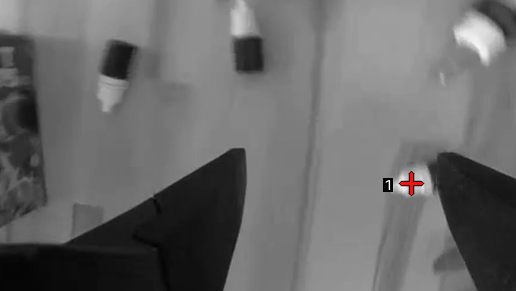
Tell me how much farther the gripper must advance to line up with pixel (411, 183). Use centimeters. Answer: 11.5 centimetres
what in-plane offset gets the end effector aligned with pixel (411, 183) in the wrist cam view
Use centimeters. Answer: 5.5 centimetres right and 7.8 centimetres down
